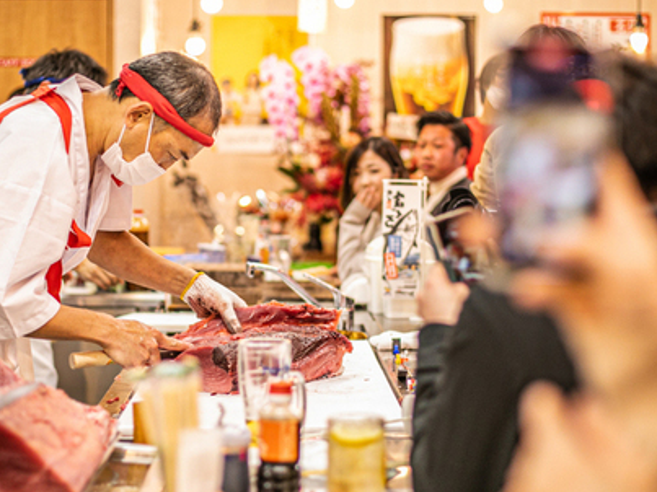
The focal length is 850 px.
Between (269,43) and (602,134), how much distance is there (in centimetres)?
614

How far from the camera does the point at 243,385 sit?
1.62 metres

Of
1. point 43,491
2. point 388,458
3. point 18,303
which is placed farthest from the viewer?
point 18,303

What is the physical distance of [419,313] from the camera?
4.34 feet

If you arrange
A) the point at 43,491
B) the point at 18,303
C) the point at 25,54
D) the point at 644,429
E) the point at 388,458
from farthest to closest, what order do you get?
the point at 25,54 → the point at 18,303 → the point at 388,458 → the point at 43,491 → the point at 644,429

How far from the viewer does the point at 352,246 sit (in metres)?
4.25

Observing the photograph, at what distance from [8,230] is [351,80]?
145 inches

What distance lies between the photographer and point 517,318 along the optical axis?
99cm

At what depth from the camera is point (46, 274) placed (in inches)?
85.2

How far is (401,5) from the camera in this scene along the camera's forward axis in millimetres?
6535

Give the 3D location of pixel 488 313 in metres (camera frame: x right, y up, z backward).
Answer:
(0.19, -0.08, -1.00)

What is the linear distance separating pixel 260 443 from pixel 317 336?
0.98 metres

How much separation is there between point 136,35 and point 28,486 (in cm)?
539

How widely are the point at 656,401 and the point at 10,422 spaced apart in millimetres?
911

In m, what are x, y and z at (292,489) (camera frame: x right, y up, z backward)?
(-0.05, -0.35, -1.22)

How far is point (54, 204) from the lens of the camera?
2.06 metres

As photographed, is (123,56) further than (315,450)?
Yes

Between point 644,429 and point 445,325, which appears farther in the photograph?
point 445,325

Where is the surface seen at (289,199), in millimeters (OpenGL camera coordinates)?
(-250, 295, -5385)

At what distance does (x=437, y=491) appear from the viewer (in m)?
1.09

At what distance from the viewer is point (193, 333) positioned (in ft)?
8.18

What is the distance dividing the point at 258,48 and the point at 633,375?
6.17 m
